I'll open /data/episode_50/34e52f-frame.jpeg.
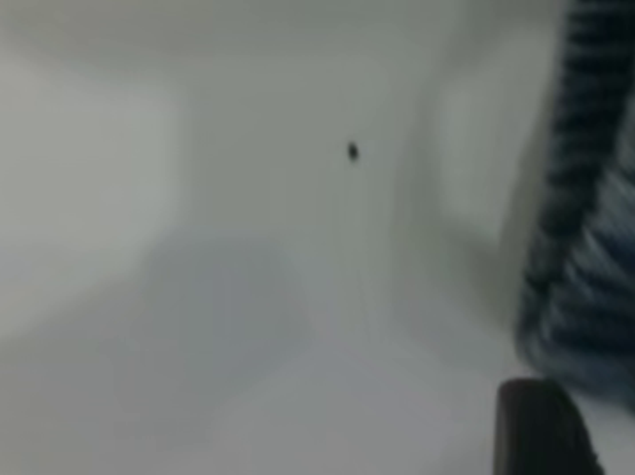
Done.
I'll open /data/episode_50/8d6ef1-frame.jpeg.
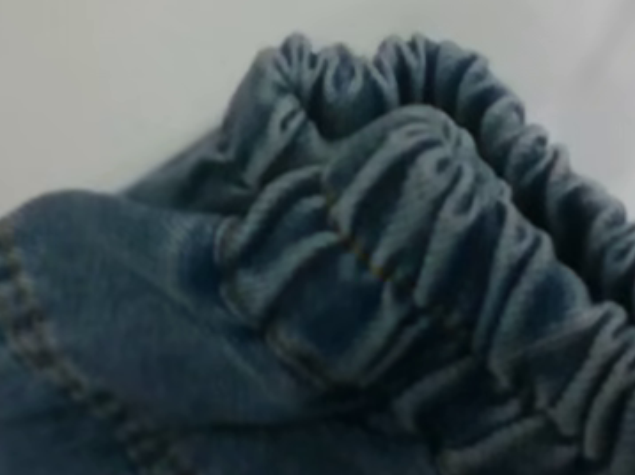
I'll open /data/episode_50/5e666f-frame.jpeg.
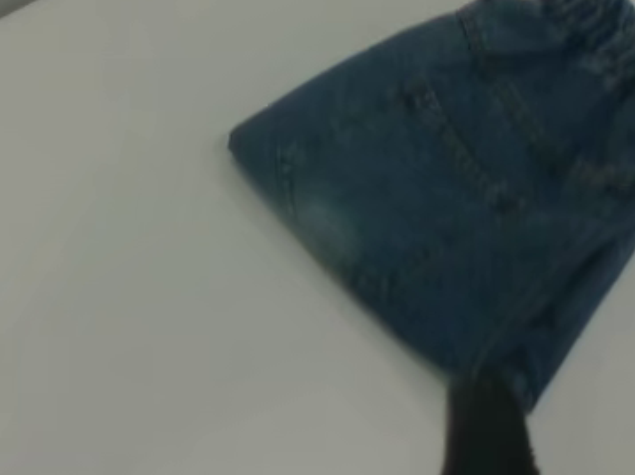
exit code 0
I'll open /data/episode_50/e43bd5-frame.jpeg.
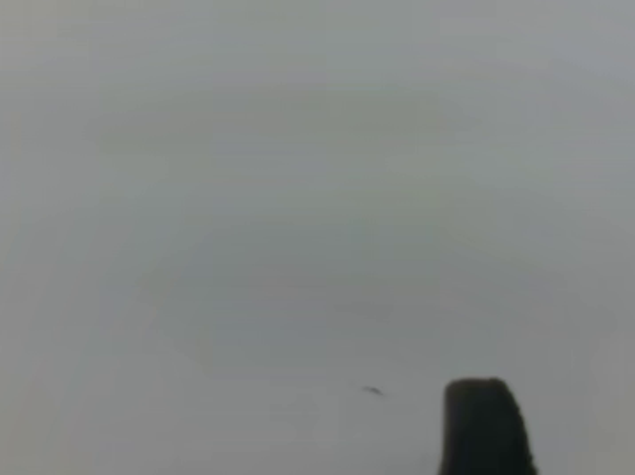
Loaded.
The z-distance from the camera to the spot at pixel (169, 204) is forty-two centimetres.
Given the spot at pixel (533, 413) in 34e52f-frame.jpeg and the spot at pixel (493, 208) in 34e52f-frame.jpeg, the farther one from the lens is the spot at pixel (493, 208) in 34e52f-frame.jpeg.
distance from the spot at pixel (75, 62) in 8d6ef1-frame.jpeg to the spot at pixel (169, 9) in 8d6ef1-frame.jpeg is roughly five centimetres
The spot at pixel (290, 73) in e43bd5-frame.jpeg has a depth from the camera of forty-five centimetres.
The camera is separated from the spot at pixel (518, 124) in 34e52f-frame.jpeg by thirty centimetres.
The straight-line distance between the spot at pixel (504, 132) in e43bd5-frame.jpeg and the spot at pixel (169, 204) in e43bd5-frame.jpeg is fourteen centimetres.
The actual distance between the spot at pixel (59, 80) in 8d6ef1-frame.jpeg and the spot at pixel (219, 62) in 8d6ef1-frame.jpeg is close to six centimetres.
